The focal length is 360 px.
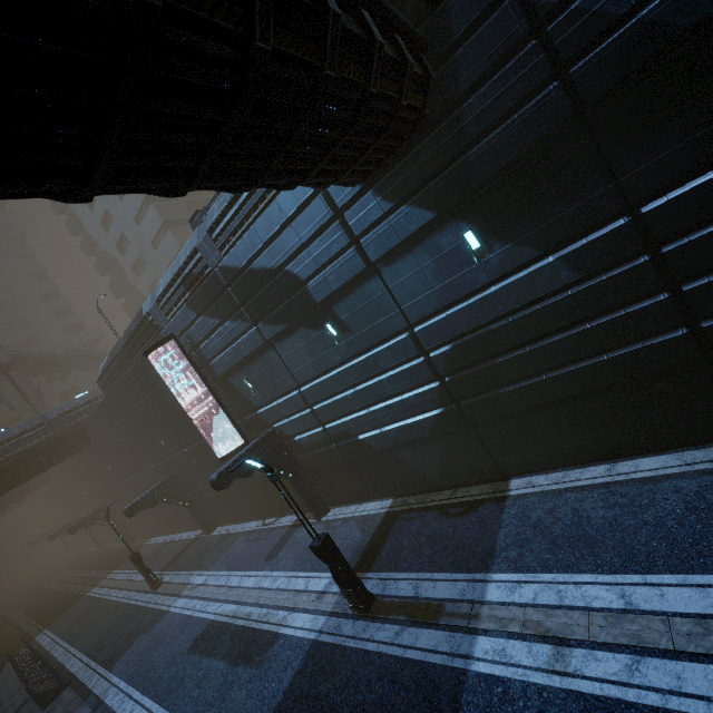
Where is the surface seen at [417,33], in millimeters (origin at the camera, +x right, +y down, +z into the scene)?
(1279, -6792, 7508)

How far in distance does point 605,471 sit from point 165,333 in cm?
1910

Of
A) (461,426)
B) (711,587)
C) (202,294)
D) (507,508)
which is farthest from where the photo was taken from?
(202,294)

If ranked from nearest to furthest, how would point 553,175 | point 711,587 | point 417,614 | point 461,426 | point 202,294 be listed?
point 711,587 < point 553,175 < point 417,614 < point 461,426 < point 202,294

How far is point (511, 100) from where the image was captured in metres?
7.76

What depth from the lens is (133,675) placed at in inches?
558

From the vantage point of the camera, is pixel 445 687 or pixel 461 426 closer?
pixel 445 687

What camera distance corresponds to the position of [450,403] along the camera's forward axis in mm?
11828

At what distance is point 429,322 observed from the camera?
10.8 metres

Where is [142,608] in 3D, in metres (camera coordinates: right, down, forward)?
(-11.84, 13.94, 19.69)

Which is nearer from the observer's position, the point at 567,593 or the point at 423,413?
the point at 567,593

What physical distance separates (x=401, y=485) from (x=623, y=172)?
1212cm

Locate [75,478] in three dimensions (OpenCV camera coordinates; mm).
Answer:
(-29886, 12960, 37875)

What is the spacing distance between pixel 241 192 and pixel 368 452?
1090 cm

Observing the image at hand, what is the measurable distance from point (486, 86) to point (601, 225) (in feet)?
13.3

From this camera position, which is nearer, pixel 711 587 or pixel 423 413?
pixel 711 587

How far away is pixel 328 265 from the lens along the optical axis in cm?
1201

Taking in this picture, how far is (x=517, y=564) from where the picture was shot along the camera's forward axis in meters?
8.77

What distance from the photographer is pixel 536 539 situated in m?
9.09

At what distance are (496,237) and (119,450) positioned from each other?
1229 inches

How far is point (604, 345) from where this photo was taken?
8789mm

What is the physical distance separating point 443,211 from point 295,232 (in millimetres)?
4985

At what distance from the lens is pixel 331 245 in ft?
37.4
